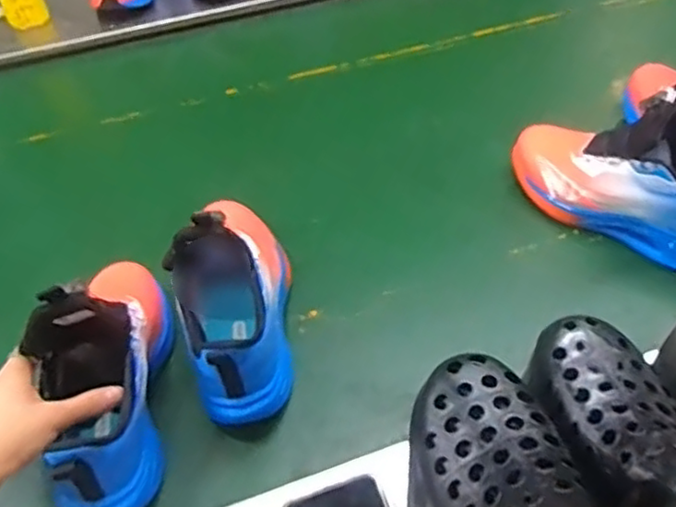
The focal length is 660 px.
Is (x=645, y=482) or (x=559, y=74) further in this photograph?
(x=559, y=74)

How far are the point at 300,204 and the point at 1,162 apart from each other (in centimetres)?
41.0

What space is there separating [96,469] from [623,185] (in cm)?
54.5

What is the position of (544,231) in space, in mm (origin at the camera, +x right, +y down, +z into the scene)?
(233, -24, 731)

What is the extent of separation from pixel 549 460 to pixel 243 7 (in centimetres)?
97.4

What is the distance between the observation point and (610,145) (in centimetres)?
66.9

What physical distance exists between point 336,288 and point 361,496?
0.260m

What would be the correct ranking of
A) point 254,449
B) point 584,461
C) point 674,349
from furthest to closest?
point 254,449 → point 674,349 → point 584,461

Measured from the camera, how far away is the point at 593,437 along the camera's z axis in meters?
0.369

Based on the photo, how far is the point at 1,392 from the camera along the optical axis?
1.644 ft

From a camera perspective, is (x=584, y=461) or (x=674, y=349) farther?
(x=674, y=349)

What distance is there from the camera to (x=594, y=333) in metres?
0.415

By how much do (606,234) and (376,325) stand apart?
0.897ft

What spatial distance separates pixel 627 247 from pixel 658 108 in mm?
157

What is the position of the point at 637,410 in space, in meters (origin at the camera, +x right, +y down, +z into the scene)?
(0.173, 0.091, 0.373)

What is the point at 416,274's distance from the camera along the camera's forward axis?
72.6 centimetres

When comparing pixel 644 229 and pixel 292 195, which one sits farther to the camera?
pixel 292 195

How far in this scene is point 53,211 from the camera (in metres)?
0.851

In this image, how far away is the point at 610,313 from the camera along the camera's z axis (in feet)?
2.132

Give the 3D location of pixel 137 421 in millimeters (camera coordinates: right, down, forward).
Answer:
(-157, 133, 530)

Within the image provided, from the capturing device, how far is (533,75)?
107.9cm

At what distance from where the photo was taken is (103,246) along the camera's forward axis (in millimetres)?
815

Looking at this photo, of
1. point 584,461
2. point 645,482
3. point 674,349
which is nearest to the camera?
point 645,482
